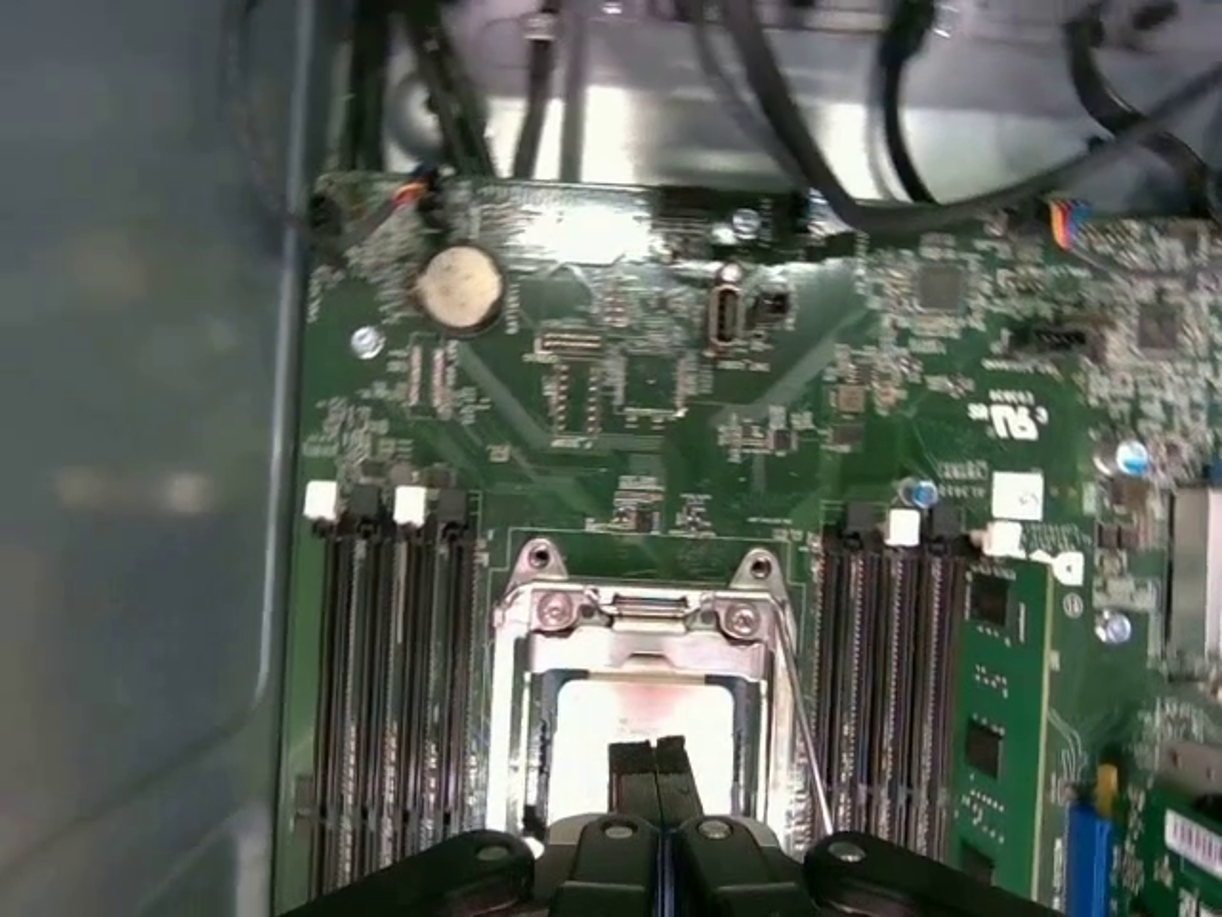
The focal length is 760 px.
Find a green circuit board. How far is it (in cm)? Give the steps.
Pixel: (621, 419)
Edges: (296, 542), (1168, 568)
Apparent size = √((1168 - 296)² + (568 - 542)²) = 872 px
Actual size ≈ 22.4 cm
Distance from the camera = focal length × actual size / apparent size = 760 × 22.4 / 872 = 19.5 cm
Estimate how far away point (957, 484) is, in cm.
19.4
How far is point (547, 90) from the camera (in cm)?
21.0
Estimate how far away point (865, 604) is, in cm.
19.0
